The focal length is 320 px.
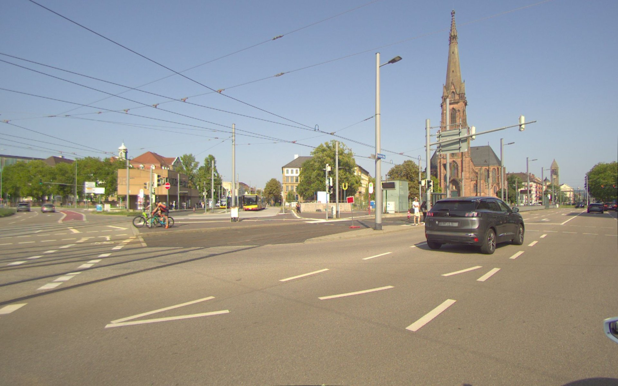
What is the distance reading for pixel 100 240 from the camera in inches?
534

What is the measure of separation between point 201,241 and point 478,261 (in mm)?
10116

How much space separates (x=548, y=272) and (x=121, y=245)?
13.1 metres

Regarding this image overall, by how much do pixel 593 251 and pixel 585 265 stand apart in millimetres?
2711

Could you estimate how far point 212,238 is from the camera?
1408cm

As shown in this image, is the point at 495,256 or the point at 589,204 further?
the point at 589,204

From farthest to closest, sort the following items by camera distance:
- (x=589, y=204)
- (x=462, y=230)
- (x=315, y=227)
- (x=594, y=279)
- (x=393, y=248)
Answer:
(x=589, y=204), (x=315, y=227), (x=393, y=248), (x=462, y=230), (x=594, y=279)

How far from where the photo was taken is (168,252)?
10.2 metres

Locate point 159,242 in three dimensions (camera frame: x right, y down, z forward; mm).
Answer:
(-6025, 1798, 12599)

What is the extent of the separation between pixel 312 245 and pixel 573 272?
286 inches

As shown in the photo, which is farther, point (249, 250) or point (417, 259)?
point (249, 250)

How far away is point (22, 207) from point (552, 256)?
260ft

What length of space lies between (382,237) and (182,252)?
7934 millimetres

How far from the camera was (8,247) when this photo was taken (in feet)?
37.5

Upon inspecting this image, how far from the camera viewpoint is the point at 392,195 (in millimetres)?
41827

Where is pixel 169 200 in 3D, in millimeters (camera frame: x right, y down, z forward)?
(-27431, 969, 61294)

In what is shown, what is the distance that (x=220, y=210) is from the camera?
145ft

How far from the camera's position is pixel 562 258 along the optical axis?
323 inches

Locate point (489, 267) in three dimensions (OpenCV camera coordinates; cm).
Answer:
(405, 159, 720)

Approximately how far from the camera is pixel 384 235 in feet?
47.2

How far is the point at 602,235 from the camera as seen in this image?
520 inches

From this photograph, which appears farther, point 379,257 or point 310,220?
point 310,220

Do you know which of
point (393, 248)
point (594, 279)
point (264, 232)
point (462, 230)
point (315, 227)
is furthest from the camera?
point (315, 227)
